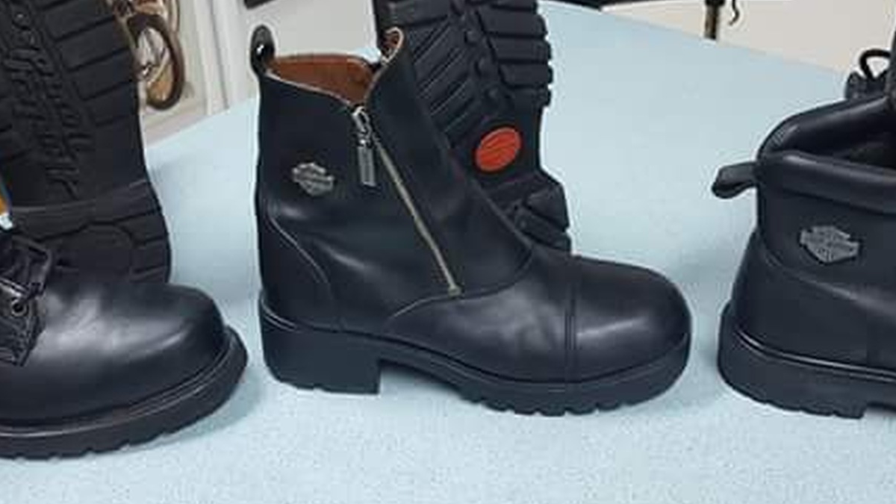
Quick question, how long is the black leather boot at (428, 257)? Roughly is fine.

Approx. 1 foot.

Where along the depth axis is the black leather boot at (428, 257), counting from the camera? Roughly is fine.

Approx. 4 feet.

